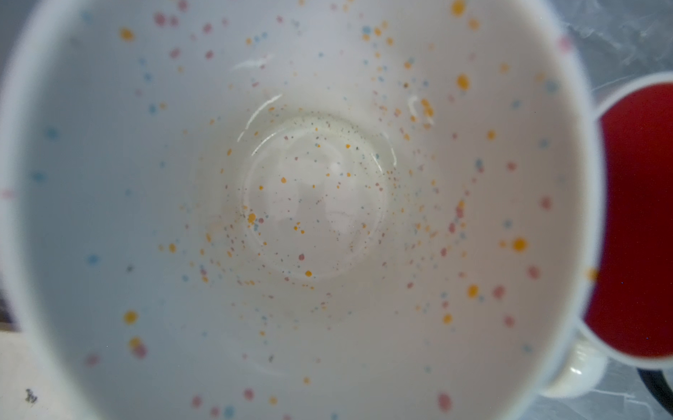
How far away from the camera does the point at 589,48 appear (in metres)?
0.171

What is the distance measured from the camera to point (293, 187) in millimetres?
126

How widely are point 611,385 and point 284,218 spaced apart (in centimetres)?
26.2

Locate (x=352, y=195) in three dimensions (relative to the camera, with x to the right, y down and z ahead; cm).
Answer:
(0.8, -0.7, 12.9)

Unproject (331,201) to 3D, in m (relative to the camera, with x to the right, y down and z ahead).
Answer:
(-0.003, -0.005, 0.128)

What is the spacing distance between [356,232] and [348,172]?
3.0 centimetres

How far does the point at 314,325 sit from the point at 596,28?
258 millimetres

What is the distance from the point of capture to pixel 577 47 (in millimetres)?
170

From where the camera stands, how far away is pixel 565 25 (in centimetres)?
16.8

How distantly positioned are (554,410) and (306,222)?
0.222 metres

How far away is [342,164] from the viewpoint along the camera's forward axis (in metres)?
0.127

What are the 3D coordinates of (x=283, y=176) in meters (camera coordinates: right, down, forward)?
(-0.028, -0.017, 0.125)

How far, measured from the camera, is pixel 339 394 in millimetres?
65

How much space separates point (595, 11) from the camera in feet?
0.560

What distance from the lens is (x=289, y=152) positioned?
0.125 m

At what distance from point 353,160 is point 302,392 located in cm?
9.5

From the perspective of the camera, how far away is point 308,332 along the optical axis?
8.4 cm
